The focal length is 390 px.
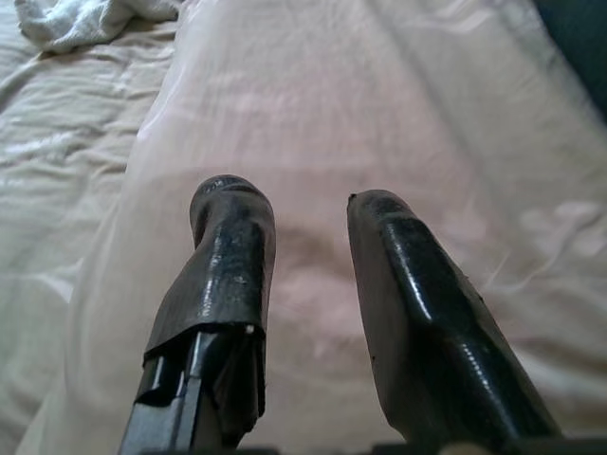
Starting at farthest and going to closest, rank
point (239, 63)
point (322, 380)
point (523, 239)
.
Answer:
point (239, 63) → point (523, 239) → point (322, 380)

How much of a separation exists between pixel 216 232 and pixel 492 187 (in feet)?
0.682

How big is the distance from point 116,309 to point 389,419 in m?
0.153

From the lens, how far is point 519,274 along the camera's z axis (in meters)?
0.193

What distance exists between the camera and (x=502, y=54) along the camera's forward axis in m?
0.329

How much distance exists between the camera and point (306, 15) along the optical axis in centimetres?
38.9

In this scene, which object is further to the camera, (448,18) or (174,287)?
(448,18)

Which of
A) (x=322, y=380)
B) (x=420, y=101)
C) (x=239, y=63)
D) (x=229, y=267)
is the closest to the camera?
(x=229, y=267)

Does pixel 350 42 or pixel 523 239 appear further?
pixel 350 42

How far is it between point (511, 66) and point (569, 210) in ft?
0.531

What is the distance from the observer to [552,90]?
29.8cm

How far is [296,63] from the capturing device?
1.100 feet

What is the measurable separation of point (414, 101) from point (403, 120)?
0.087ft

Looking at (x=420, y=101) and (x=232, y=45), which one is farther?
(x=232, y=45)

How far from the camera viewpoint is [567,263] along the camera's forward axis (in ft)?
0.638

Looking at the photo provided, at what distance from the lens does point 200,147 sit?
0.860ft

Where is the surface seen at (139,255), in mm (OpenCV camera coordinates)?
(-85, 16, 201)

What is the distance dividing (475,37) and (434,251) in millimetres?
357

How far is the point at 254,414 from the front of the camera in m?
0.067

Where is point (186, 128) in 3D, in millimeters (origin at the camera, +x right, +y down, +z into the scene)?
(-84, -71, 281)

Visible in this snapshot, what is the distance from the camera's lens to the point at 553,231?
20.7 cm

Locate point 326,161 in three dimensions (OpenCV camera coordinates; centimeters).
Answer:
(1.6, -4.0, 24.0)

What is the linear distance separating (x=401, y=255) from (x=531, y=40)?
1.277ft
